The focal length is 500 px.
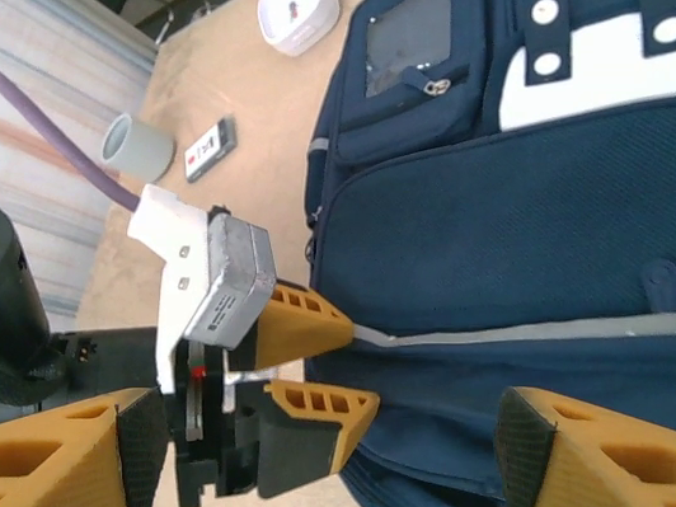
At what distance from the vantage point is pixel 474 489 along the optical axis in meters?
0.238

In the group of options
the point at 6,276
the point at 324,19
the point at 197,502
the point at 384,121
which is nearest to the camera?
the point at 6,276

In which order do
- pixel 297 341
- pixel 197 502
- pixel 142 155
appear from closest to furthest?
pixel 197 502 → pixel 297 341 → pixel 142 155

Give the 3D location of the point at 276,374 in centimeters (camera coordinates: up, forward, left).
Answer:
(-10.3, 43.3, 5.3)

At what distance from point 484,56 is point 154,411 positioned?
315 millimetres

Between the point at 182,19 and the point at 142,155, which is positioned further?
the point at 182,19

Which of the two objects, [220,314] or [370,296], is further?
[370,296]

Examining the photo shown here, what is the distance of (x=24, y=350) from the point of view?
0.639 feet

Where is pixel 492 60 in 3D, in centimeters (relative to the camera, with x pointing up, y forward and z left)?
(12.8, 32.7, -10.2)

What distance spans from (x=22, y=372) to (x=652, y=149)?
290mm

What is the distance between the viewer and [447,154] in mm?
301

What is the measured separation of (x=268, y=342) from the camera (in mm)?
285

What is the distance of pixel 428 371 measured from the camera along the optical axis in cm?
27.5

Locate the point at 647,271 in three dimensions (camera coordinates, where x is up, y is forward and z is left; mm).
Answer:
(-8, 222, -136)

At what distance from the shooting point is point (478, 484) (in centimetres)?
23.6

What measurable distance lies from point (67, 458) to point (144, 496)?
0.026 m

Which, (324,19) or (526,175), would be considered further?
(324,19)

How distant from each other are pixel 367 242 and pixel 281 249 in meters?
0.182

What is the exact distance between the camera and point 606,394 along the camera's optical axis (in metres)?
0.221

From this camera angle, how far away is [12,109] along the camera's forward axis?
720 millimetres

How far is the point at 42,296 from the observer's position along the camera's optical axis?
2.470 ft

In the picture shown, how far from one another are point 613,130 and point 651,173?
28 mm

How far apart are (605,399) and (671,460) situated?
16.8 cm
